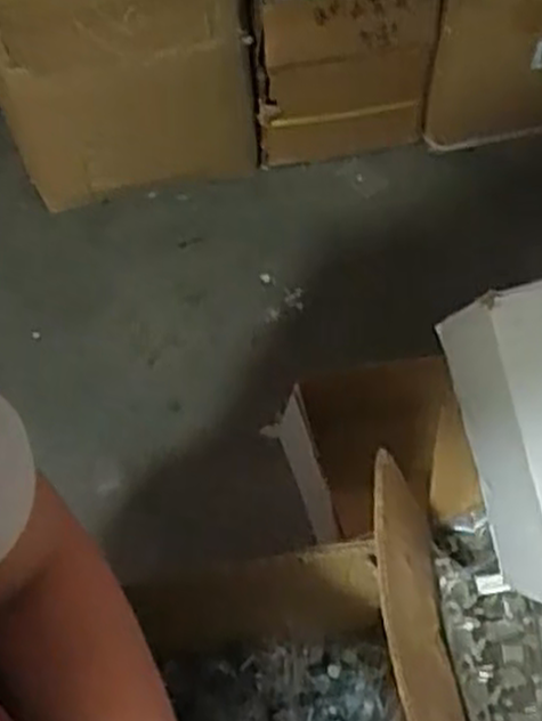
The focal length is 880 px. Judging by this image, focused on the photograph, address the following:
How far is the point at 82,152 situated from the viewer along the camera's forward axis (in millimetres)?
1629

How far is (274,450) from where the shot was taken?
1.374 meters

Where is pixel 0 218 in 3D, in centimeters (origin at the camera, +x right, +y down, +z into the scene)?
(-57.3, -30.1, 182.2)

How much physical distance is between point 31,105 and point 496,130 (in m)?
0.898

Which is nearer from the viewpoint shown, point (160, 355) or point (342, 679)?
point (342, 679)

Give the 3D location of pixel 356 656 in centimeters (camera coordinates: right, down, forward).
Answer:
(6.8, 23.9, 74.1)

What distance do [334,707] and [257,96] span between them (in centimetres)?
119.1

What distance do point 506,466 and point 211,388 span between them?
1.039m

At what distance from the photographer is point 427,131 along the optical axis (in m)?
1.727

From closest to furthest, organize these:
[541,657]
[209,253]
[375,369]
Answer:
[541,657]
[375,369]
[209,253]

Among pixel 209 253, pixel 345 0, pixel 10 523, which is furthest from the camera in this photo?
pixel 209 253

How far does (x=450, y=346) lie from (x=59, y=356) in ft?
3.913

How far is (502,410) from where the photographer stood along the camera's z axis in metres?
0.576

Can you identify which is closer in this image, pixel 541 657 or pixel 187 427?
pixel 541 657

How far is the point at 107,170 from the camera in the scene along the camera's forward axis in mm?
1646

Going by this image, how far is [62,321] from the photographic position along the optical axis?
1701 millimetres

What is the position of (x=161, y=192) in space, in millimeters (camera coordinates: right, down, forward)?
(-222, -341, 1758)

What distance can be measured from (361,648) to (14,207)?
1.350 metres

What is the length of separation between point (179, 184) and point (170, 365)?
1.190 ft

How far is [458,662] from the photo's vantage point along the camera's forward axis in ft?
2.126

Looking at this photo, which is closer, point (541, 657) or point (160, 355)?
point (541, 657)

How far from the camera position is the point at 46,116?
1.609 meters

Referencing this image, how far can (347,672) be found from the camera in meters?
0.755
